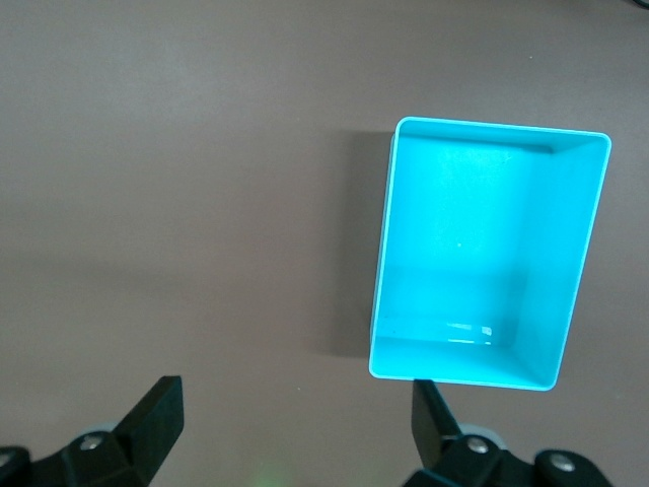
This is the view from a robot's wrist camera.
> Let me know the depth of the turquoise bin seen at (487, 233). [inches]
22.3 in or so.
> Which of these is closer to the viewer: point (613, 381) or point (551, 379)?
The nearer one is point (551, 379).
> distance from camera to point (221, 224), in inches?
Estimated at 22.4 in.
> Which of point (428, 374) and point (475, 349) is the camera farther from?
I think point (475, 349).
